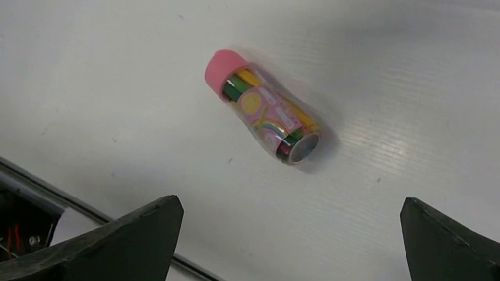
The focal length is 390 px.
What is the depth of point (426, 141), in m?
0.304
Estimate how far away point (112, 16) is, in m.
0.470
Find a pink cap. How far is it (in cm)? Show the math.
Location: (226, 61)
Edge pixels: (213, 88), (235, 52)
Apparent size = sqrt((235 - 213)^2 + (88 - 52)^2) = 42 px
Real size ≈ 4.1 cm
Distance from the camera = focal length * real size / apparent size = 390 * 4.1 / 42 = 38.1 cm
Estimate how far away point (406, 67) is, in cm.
31.6
